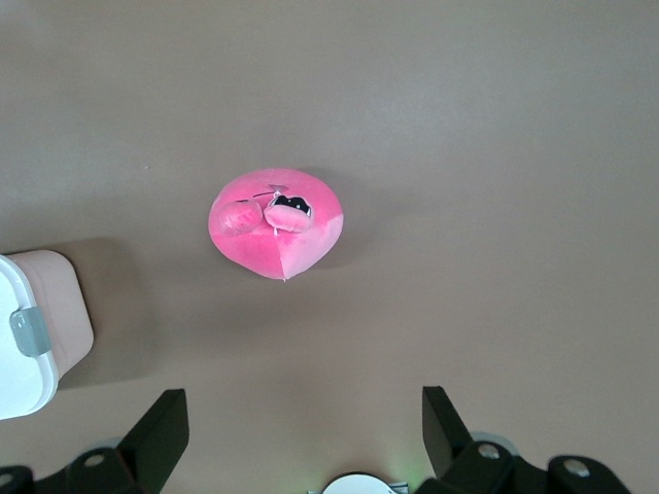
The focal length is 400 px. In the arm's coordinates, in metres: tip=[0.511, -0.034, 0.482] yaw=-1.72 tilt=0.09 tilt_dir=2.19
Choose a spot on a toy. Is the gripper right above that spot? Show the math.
Toy: pixel (275, 220)
Spot straight below the gripper: (341, 232)
Gap right in the picture ~ -0.071 m
Gap up in the picture ~ 0.039 m
Picture right, in the arm's axes = (cos(yaw), sin(yaw)) = (cos(-1.72), sin(-1.72)) = (-0.149, -0.989)
Picture up, in the arm's axes = (-sin(yaw), cos(yaw)) = (0.989, -0.149)
Move = gap right * picture right + gap up * picture up = -0.071 * (-0.149, -0.989) + 0.039 * (0.989, -0.149) = (0.049, 0.064) m
Target = tip + move = (0.511, -0.034) + (0.049, 0.064) = (0.560, 0.030) m
Distance to move = sqrt(0.049**2 + 0.064**2) = 0.081 m
Lined up (within 0.02 m)? 0.081 >= 0.02, so no
